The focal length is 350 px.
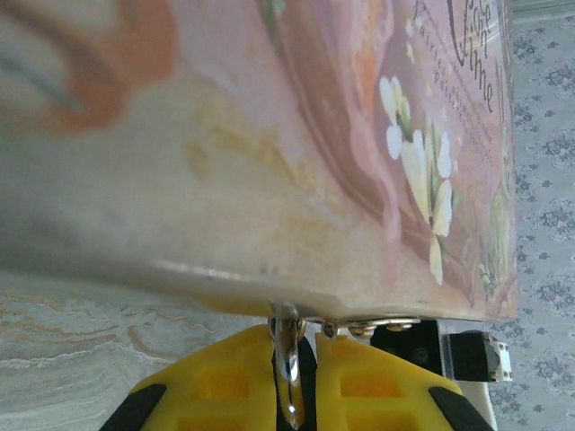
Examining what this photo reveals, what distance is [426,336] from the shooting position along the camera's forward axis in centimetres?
18.6

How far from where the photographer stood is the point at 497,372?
7.08 inches

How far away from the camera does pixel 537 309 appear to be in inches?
21.51

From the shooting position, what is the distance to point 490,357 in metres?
0.178

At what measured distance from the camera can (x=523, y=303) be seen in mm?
554

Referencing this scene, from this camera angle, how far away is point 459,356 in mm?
180

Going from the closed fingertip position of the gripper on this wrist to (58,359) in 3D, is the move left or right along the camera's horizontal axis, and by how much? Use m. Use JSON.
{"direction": "left", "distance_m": 0.082}

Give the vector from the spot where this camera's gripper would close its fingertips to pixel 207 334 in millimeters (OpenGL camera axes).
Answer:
(-49, -32, -107)

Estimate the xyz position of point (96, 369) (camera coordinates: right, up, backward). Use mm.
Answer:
(-75, -59, -134)

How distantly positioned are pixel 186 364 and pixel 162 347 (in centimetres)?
10.9

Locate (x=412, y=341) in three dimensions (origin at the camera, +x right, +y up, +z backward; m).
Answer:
(0.065, -0.068, -0.190)

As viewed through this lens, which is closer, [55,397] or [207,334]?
[55,397]

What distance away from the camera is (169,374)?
0.067 metres

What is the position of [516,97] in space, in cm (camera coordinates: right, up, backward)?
(37.9, 20.1, -59.0)

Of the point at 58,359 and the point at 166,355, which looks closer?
the point at 58,359

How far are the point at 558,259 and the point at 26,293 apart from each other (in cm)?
66.4

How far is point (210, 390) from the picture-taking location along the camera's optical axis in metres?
0.069

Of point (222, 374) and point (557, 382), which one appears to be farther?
point (557, 382)

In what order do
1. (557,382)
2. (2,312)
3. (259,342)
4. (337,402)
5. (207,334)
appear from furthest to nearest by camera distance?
(557,382)
(207,334)
(2,312)
(259,342)
(337,402)

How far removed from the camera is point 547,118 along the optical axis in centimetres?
57.1

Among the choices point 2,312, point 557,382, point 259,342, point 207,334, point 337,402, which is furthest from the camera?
point 557,382

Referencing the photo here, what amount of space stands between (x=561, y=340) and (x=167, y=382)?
25.85 inches

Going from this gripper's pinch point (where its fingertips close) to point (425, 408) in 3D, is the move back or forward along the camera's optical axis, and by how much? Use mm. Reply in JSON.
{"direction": "back", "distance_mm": 36}

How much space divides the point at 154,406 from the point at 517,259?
641mm

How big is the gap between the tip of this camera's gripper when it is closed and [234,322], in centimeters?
14.1

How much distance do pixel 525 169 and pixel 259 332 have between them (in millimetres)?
636
